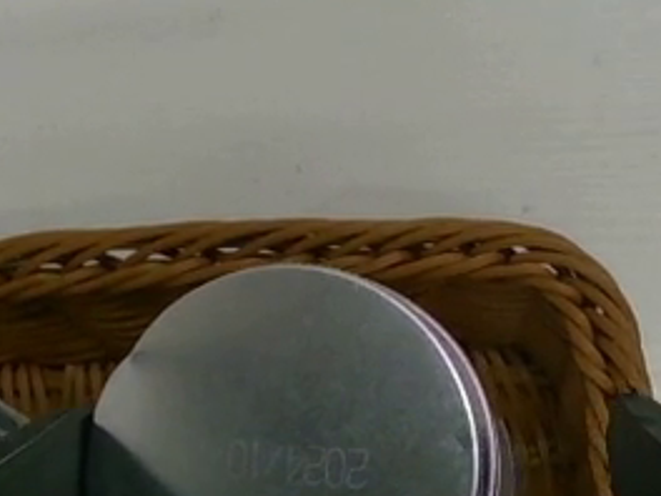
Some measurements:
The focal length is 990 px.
Input: What is the Euclidean distance between the point at (143,284) and the point at (329,261)? Give it in meters.
Output: 0.050
Input: between the point at (128,76) and the flat silver cap at (296,467) which is further from camera
Output: point at (128,76)
Input: how far between the point at (569,251) and the point at (554,164)
Give it in meters.
Output: 0.081
